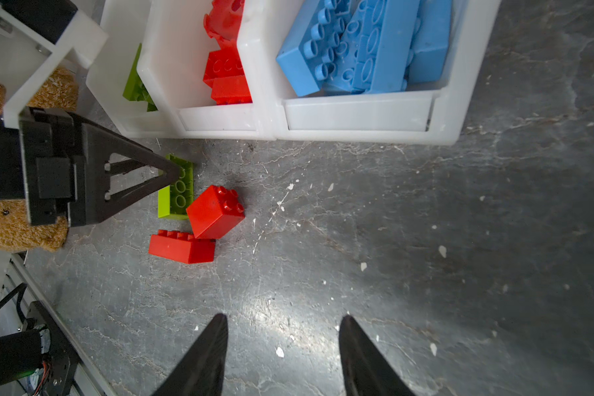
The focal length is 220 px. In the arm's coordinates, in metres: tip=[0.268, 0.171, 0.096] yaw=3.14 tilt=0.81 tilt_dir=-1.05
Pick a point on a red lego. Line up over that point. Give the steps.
Red lego: pixel (215, 212)
Where the gripper would land: (340, 293)
Gap right in the image: about -0.100 m
Gap up in the image: about 0.059 m
Image right, in the arm's axes = (cos(yaw), sin(yaw)) = (cos(3.14), sin(3.14)) = (-1.000, 0.002)
Image up, in the arm's axes = (-sin(yaw), cos(yaw)) = (-0.002, -1.000)
Move = gap right * image right + gap up * image up = -0.100 * (-1.000, 0.002) + 0.059 * (-0.002, -1.000) = (0.100, -0.059) m
Goal = tip + move = (0.268, 0.171) + (0.100, -0.059) = (0.368, 0.112) m
Length of the move = sqrt(0.100^2 + (-0.059)^2) = 0.116 m
Lined up already (within 0.02 m)? 0.116 >= 0.02, so no
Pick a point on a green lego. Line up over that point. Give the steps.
Green lego: pixel (177, 194)
Where the gripper would land: (340, 293)
Gap right in the image: about -0.168 m
Gap up in the image: about 0.084 m
Image right, in the arm's axes = (cos(yaw), sin(yaw)) = (cos(3.14), sin(3.14)) = (-1.000, 0.002)
Image up, in the arm's axes = (-sin(yaw), cos(yaw)) = (-0.002, -1.000)
Move = gap right * image right + gap up * image up = -0.168 * (-1.000, 0.002) + 0.084 * (-0.002, -1.000) = (0.168, -0.084) m
Goal = tip + move = (0.268, 0.171) + (0.168, -0.084) = (0.436, 0.087) m
Length of the move = sqrt(0.168^2 + (-0.084)^2) = 0.188 m
Lined up already (within 0.02 m)? 0.188 >= 0.02, so no
